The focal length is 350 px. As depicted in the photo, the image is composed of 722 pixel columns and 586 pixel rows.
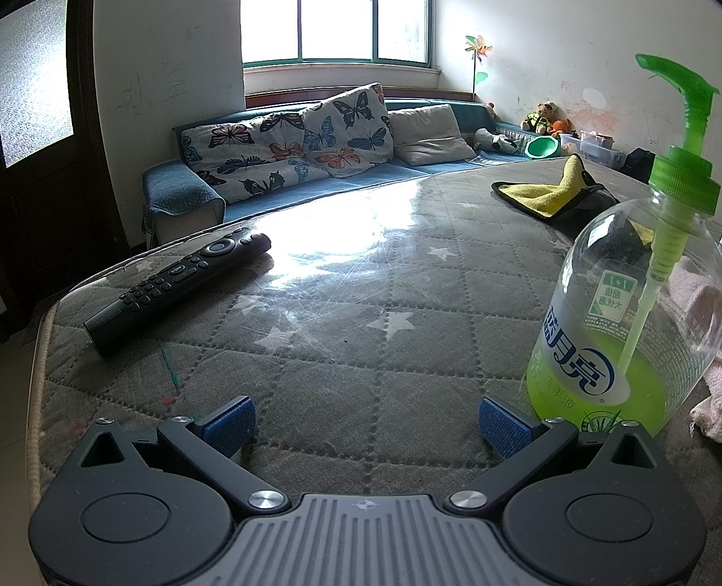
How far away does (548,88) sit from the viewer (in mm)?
2070

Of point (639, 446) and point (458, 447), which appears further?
point (458, 447)

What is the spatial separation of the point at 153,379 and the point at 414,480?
5.34 inches

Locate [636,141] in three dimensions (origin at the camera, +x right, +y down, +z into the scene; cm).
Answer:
(187.1, -109.1, 168.0)

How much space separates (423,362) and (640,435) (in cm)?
10.9

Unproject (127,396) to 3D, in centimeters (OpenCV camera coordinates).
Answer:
(-11.9, 5.0, 14.3)

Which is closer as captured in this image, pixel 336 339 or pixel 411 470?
pixel 411 470

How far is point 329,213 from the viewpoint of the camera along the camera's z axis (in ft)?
1.080

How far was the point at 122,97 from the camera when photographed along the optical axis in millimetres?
1141

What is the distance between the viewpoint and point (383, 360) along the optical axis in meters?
0.167

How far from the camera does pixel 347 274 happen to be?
236 millimetres

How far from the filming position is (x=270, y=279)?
232 millimetres

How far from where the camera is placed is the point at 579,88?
186.5cm

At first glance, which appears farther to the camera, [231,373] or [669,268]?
[231,373]

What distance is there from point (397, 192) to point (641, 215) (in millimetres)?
314

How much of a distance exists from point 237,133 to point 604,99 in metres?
2.380

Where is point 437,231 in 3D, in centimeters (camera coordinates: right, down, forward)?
(6.6, -5.4, 29.6)

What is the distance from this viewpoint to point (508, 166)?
21.44 inches

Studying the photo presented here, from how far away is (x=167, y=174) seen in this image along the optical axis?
1070 millimetres

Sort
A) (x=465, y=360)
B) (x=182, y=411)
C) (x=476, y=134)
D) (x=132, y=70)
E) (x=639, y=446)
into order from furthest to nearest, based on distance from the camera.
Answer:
(x=476, y=134) → (x=132, y=70) → (x=465, y=360) → (x=182, y=411) → (x=639, y=446)

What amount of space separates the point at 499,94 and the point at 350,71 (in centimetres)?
123.1

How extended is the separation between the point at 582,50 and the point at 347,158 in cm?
200.4

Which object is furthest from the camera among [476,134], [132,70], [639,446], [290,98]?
[476,134]
